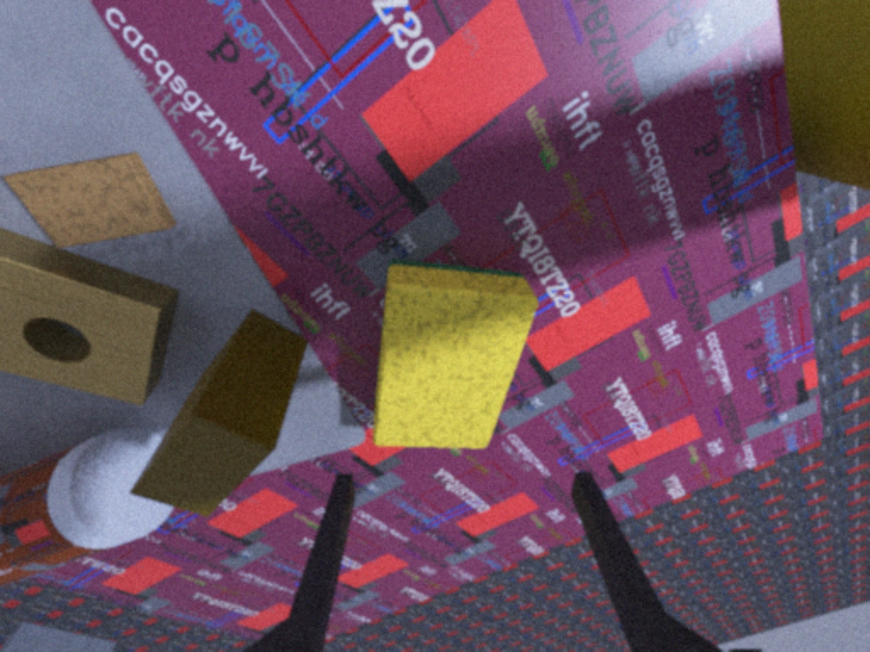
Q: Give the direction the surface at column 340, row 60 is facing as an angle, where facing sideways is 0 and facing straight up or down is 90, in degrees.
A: approx. 90°
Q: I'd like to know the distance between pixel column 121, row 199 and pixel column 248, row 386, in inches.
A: approx. 3.7 inches
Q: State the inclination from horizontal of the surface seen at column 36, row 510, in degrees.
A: approx. 46°
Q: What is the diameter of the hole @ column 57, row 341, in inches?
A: approx. 1.1 inches
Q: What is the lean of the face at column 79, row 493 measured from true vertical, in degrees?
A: approx. 2°
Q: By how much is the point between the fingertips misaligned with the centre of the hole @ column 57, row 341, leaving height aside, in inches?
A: approx. 7.3 inches
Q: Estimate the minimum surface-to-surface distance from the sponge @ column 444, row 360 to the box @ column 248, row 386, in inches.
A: approx. 1.6 inches
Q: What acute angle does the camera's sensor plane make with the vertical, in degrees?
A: approx. 55°
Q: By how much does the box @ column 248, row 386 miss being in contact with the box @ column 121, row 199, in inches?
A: approx. 2.0 inches
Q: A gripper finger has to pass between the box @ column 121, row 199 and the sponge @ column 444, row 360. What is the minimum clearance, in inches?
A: approx. 3.9 inches
